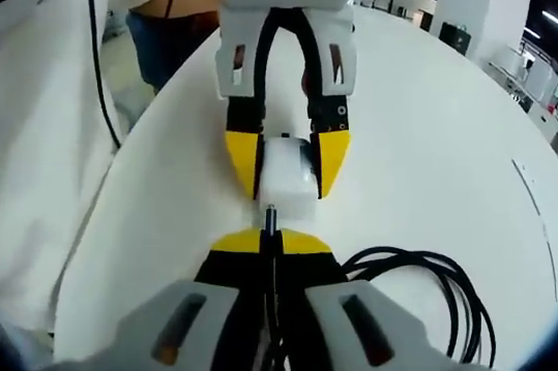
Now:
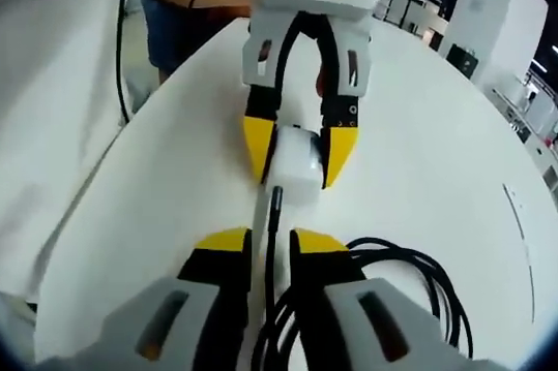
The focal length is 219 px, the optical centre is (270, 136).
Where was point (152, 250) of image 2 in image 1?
[153, 280]
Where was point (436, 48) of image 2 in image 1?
[427, 28]
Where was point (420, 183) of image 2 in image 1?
[425, 177]
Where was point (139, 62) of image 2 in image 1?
[132, 82]
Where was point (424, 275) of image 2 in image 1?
[439, 276]
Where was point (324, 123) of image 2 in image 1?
[313, 128]
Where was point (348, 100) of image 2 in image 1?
[335, 100]
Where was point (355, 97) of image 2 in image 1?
[343, 96]
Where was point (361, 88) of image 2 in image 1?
[348, 85]
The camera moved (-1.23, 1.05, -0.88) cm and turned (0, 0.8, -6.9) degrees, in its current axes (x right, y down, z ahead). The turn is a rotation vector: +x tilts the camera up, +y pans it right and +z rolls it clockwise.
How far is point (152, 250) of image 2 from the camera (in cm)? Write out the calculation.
Same point in image 1: (153, 280)
Lens distortion: too large to triangulate
Estimated depth ≈ 11.3 cm
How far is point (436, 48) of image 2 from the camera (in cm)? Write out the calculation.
Same point in image 1: (427, 28)
Lens distortion: too large to triangulate
Estimated depth ≈ 249.2 cm
